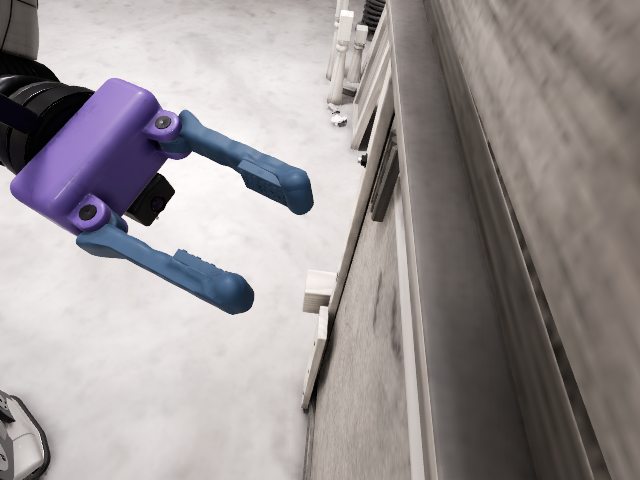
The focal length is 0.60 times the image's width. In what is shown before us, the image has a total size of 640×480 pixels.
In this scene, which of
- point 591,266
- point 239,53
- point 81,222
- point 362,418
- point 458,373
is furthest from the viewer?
point 239,53

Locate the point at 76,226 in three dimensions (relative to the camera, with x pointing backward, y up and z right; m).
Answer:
(-0.199, 0.007, -0.124)

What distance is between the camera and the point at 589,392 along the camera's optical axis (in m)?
0.08

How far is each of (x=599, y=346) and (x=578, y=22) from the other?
0.08 metres

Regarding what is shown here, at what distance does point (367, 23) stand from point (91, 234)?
2.34m

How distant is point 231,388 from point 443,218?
35.09 inches

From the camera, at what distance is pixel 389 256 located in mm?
304

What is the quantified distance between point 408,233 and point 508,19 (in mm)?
84

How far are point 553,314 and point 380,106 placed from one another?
304 mm

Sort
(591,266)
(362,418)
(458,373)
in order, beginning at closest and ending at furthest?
(591,266) < (458,373) < (362,418)

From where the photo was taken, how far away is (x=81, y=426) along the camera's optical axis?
83.9 cm

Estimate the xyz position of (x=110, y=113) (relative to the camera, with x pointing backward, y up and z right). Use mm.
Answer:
(-212, 68, -113)

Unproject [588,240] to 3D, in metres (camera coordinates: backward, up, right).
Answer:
(-0.085, 0.000, 0.058)

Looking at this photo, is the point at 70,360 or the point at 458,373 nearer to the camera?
the point at 458,373

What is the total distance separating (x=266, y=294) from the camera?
1091 millimetres

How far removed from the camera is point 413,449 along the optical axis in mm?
193

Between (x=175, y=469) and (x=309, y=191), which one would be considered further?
(x=175, y=469)

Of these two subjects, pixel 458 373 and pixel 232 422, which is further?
pixel 232 422

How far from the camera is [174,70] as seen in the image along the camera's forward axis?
1.76 metres

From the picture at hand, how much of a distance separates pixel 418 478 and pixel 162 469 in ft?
2.66

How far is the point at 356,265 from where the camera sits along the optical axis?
0.48m

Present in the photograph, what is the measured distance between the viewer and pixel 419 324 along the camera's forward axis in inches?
4.72

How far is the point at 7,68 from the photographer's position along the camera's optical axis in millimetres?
241
